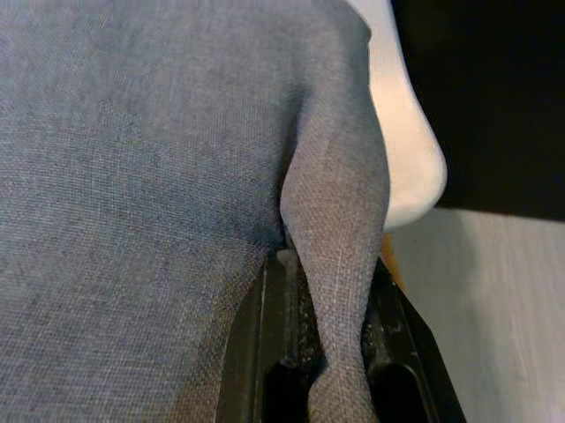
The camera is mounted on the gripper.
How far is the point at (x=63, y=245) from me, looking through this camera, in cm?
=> Around 8.8 centimetres.
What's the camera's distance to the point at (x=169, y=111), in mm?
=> 110 millimetres or so.
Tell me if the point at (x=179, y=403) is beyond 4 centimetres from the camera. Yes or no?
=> Yes
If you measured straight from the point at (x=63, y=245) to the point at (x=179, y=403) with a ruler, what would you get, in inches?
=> Estimated: 1.9 inches.
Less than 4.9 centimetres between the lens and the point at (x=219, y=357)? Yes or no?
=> No
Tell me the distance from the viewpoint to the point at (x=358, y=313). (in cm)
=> Looks like 7.0 centimetres.
